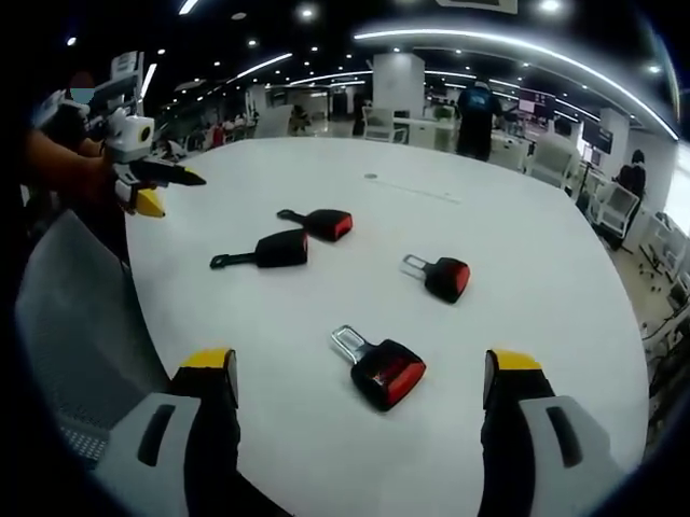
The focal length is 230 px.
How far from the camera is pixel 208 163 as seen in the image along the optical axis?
117.2 cm

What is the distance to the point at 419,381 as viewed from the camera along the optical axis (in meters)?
0.182

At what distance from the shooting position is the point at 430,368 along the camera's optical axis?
19.1 centimetres

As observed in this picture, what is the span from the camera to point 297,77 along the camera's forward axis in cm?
464.3

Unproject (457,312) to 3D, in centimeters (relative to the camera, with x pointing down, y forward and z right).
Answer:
(6.8, 24.5, 12.7)

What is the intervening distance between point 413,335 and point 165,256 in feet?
1.529

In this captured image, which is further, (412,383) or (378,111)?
(378,111)

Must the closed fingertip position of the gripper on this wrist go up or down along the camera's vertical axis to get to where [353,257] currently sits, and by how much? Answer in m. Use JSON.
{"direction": "up", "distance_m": 0.059}

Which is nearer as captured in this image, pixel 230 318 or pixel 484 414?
pixel 484 414

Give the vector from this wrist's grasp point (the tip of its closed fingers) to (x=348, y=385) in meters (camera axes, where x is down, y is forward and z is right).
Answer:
(0.055, 0.058, -0.006)

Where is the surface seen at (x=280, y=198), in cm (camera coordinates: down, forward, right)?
(-14.4, 54.4, -17.6)

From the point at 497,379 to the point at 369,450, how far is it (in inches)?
5.09

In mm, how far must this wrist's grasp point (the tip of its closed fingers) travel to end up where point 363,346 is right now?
88

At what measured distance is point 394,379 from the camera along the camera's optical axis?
0.529ft

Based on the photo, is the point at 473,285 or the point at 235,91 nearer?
the point at 473,285

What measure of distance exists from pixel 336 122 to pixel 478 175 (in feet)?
15.549

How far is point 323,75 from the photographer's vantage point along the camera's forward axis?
460.0 cm

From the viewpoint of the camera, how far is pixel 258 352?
0.684ft

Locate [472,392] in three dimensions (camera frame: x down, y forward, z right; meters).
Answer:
(0.128, 0.164, 0.114)

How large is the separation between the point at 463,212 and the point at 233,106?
6.409m

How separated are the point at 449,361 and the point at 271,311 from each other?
0.205 m

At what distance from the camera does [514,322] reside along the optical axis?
0.222 meters

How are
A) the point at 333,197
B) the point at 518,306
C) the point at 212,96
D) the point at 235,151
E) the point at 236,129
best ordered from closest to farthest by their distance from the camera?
the point at 518,306, the point at 333,197, the point at 235,151, the point at 236,129, the point at 212,96

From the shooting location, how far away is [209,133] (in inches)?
139.19

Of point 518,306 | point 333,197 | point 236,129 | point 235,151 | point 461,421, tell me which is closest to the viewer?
point 461,421

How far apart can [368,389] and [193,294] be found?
272 mm

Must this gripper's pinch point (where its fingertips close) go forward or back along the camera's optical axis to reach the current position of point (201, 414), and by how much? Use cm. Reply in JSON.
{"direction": "back", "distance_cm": 7.4}
